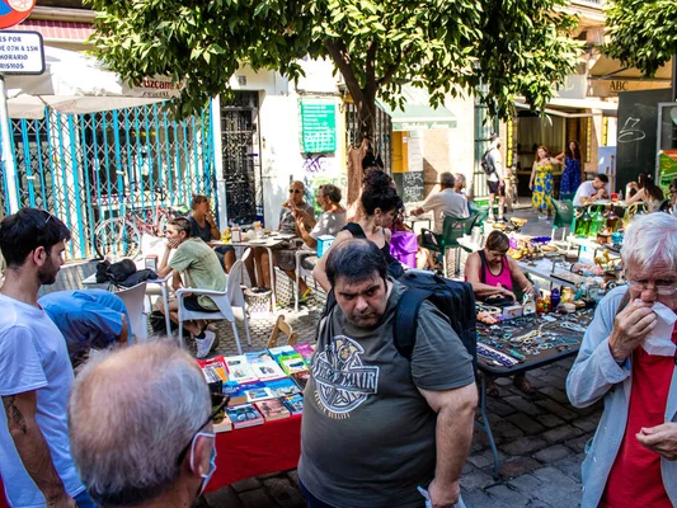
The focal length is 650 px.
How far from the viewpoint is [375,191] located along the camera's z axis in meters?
4.52

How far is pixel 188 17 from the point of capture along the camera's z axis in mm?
5496

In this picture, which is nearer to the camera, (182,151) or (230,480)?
(230,480)

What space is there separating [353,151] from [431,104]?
54.6 inches

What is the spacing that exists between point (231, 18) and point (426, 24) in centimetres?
174

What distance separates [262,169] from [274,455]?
10.5m

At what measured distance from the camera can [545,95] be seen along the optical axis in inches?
272

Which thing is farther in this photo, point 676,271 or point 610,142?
point 610,142

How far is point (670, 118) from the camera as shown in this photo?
14707 mm

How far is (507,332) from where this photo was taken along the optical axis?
4786mm

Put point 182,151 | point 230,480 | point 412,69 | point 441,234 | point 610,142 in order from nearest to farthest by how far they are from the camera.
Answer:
point 230,480 < point 412,69 < point 441,234 < point 182,151 < point 610,142

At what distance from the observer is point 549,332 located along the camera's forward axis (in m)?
4.78

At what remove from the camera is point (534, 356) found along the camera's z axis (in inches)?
170

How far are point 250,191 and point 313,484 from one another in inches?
451

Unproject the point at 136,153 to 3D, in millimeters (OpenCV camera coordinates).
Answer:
(-3611, -1806, 11657)

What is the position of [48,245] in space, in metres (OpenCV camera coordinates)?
(-1.11, -0.03, 2.51)

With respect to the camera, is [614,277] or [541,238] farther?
[541,238]

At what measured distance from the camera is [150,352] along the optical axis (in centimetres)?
144

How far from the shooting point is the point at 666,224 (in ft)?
6.92

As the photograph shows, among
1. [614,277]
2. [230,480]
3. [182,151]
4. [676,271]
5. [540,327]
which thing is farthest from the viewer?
[182,151]

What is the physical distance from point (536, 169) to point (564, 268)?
1012 cm

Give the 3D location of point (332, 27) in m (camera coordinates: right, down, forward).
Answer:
(-0.06, -2.04, 5.86)

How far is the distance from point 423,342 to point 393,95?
647 centimetres
